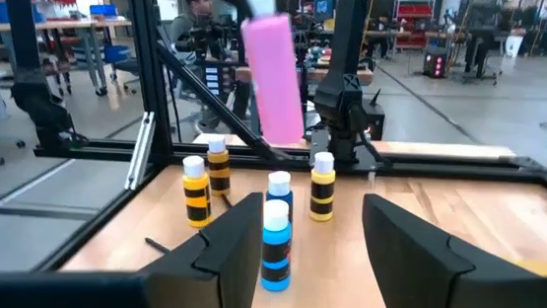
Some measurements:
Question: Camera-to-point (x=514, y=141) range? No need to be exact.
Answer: around 3.0 m

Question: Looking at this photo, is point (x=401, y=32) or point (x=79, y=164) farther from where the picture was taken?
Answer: point (x=401, y=32)

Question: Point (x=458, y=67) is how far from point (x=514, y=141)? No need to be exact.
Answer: around 2.7 m

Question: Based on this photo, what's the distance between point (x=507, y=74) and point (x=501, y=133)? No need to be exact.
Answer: around 2.8 m

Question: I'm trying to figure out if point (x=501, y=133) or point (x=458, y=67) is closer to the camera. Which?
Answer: point (x=501, y=133)

